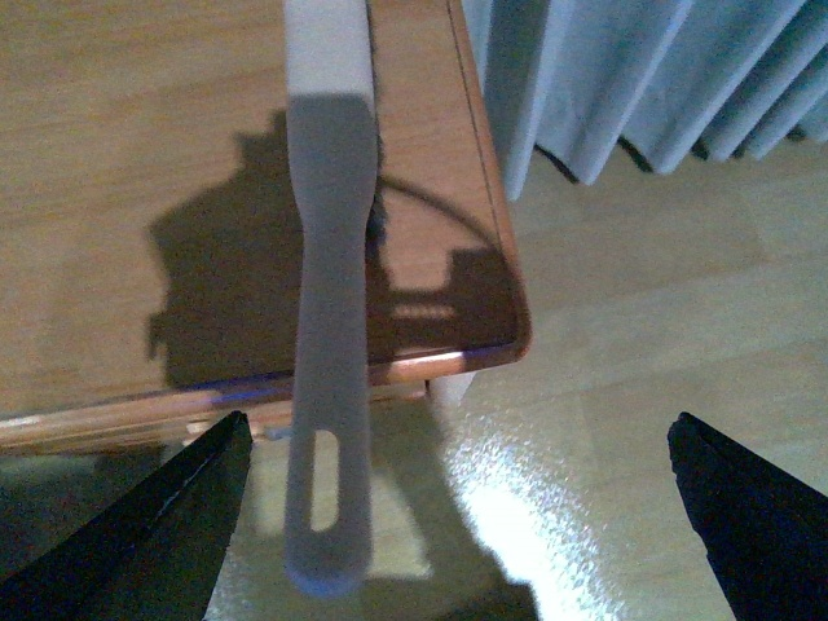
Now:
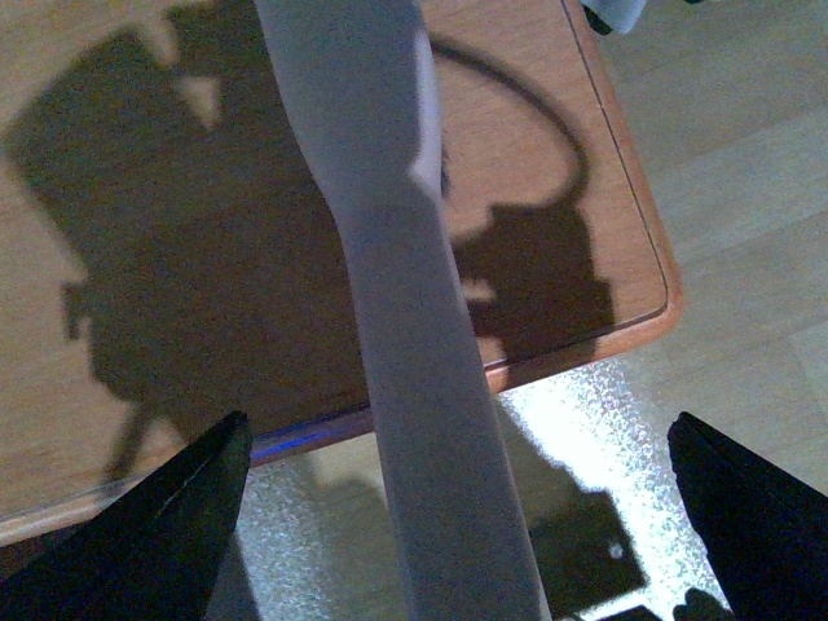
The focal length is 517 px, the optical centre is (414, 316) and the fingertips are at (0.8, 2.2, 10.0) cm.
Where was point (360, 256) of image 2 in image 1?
[310, 244]
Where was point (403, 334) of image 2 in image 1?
[319, 295]
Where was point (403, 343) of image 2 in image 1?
[318, 299]
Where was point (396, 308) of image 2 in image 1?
[323, 277]
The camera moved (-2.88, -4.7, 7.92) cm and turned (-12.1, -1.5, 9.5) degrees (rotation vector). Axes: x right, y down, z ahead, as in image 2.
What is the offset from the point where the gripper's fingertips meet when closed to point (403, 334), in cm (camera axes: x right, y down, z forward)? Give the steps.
In image 1: (319, 295)
Lens distortion: small
Without the rotation = (319, 295) rotated by (12.1, 1.5, -9.5) degrees = (319, 199)
Disparity in y = 199 - 334 = -135 px
Pixels from centre = 199 - 316 = -117 px
Depth = (focal length * move down - pixels from centre * move ahead) / disparity = (517 * (-4.7) - (-117) * 7.92) / (-135) = (-2429.9 - (-926.64)) / (-135) = -1503.26 / (-135) = 11.1 cm
Right of the camera = (x - centre x) * depth / focal length = (403 - 414) * 11.1 / 517 = -0.2 cm
Down from the camera = (y - centre y) * depth / focal length = (334 - 316) * 11.1 / 517 = 0.4 cm
Offset = (right, down, depth) - fingertips = (-0.2, 0.4, 11.1) - (0.8, 2.2, 10.0) = (-1.0, -1.8, 1.1) cm
Between the fingers? no
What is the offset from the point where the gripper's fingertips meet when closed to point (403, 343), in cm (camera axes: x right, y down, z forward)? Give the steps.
In image 1: (318, 299)
Lens distortion: small
Without the rotation = (318, 299) rotated by (12.1, 1.5, -9.5) degrees = (319, 204)
Disparity in y = 204 - 343 = -139 px
Pixels from centre = 204 - 316 = -112 px
Depth = (focal length * move down - pixels from centre * move ahead) / disparity = (517 * (-4.7) - (-112) * 7.92) / (-139) = (-2429.9 - (-887.04)) / (-139) = -1542.86 / (-139) = 11.1 cm
Right of the camera = (x - centre x) * depth / focal length = (403 - 414) * 11.1 / 517 = -0.2 cm
Down from the camera = (y - centre y) * depth / focal length = (343 - 316) * 11.1 / 517 = 0.6 cm
Offset = (right, down, depth) - fingertips = (-0.2, 0.6, 11.1) - (0.8, 2.2, 10.0) = (-1.0, -1.6, 1.1) cm
Between the fingers? no
